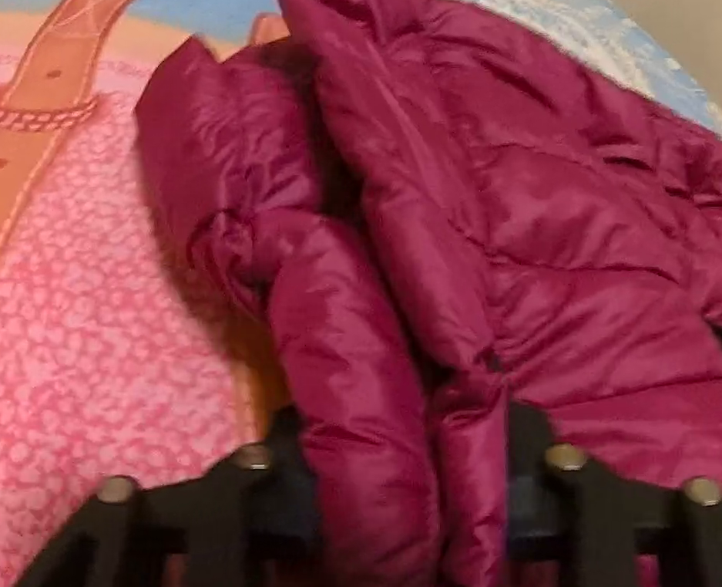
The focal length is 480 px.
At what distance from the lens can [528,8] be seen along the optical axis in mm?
457

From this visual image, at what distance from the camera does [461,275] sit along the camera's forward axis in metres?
0.10

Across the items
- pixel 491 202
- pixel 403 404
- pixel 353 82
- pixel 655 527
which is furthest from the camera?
pixel 491 202

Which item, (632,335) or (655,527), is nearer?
(655,527)

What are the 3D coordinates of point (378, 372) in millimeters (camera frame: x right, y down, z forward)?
(3, 16, 93)

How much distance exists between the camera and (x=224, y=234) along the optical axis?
0.370 feet

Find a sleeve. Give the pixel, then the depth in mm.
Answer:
(362, 378), 92 mm

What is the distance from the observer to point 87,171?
0.14 m

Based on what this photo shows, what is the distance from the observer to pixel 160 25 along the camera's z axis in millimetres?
201

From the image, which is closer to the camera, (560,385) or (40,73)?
(560,385)

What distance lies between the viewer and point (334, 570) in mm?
77

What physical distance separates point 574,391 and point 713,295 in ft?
0.56

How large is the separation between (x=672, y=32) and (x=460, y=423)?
1.98 meters

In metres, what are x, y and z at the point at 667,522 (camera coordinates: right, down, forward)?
(0.050, 0.041, 0.061)

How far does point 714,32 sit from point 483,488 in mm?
1863

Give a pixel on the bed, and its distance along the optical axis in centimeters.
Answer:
(37, 261), 11.9 centimeters

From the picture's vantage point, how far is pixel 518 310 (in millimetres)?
132

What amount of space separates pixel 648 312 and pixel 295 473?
0.398 feet

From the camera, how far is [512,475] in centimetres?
7.8
